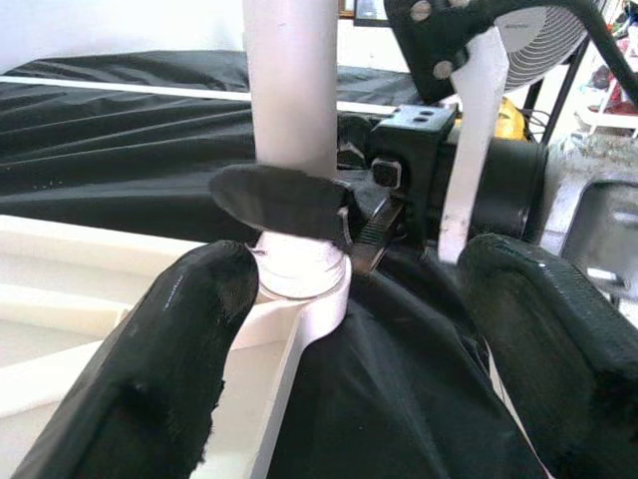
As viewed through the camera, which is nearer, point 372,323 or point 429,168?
point 429,168

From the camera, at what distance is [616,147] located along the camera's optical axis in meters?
0.117

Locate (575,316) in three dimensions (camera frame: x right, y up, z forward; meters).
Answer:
(0.041, -0.013, 0.062)

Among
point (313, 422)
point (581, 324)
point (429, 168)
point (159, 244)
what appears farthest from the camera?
point (159, 244)

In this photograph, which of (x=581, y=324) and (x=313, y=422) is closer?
(x=581, y=324)

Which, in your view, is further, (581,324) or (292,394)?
(292,394)

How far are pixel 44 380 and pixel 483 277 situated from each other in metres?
0.230

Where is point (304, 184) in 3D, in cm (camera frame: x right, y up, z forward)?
(-0.6, 2.1, 15.8)

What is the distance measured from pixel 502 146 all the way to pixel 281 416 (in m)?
0.159

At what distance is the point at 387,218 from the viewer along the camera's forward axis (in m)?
0.154

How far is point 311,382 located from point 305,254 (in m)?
0.080

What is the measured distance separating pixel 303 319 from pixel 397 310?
75mm

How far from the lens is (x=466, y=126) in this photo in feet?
0.415

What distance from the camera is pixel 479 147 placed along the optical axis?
0.127m

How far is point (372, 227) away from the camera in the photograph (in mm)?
153

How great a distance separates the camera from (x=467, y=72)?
0.389 ft

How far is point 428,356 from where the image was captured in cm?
24.4

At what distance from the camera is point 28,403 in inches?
7.98

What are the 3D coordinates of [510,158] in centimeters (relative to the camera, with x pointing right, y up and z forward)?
(6.6, 2.7, 13.4)

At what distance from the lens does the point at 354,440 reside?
0.202 meters

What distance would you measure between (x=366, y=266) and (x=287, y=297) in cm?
8.8

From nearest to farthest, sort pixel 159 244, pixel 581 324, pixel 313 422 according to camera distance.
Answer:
pixel 581 324 < pixel 313 422 < pixel 159 244

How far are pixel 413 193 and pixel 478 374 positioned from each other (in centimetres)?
14.4
